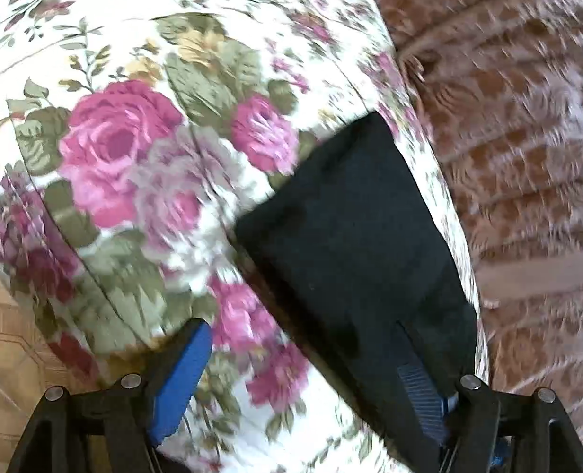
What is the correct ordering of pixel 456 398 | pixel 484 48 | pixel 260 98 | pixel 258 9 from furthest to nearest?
pixel 484 48, pixel 258 9, pixel 260 98, pixel 456 398

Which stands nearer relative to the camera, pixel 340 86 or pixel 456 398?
pixel 456 398

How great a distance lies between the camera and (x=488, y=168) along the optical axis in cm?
49.6

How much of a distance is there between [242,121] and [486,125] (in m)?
0.513

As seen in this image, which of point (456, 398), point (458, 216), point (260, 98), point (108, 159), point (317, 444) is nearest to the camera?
point (456, 398)

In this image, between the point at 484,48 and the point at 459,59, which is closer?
the point at 484,48

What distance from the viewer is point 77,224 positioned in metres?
0.084

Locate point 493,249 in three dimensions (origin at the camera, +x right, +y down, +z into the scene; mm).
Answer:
(493, 29, 586)

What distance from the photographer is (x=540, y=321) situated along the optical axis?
56.0 cm

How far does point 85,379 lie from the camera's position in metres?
0.077

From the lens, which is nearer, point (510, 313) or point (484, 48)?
point (484, 48)

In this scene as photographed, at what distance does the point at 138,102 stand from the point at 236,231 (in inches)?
3.02

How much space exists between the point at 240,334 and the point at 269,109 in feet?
0.446

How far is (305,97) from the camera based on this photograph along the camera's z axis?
0.714 ft

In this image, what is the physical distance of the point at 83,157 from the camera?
86 mm

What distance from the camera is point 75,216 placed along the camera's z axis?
0.276ft

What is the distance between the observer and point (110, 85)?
0.305 ft

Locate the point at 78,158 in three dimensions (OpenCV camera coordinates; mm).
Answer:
(-80, -30, 85)

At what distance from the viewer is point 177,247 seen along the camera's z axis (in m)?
0.113

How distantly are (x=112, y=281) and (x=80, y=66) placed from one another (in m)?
0.092

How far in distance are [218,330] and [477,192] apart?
24.85 inches

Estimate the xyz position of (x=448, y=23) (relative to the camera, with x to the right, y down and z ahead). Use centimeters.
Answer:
(28.2, -39.4, 36.5)

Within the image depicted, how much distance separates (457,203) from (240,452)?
0.670 m
